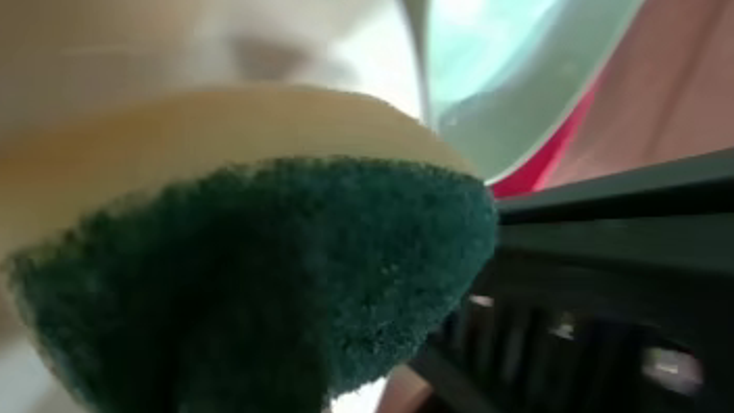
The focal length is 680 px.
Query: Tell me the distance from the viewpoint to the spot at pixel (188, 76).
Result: 0.103 meters
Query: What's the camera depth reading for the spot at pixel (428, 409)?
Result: 0.394 meters
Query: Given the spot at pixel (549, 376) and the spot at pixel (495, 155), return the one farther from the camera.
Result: the spot at pixel (495, 155)
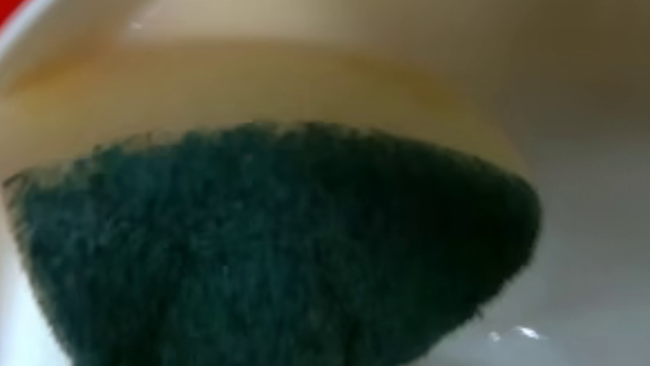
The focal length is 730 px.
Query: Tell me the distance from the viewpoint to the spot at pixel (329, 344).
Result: 0.081 meters
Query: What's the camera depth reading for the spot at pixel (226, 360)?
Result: 0.076 meters
